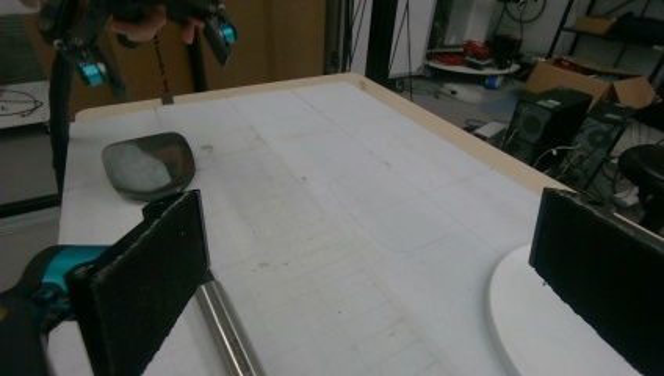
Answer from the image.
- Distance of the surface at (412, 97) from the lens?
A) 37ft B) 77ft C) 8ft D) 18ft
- C
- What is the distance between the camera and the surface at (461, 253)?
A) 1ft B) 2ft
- A
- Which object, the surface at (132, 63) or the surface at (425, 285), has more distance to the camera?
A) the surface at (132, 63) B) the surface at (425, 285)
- A
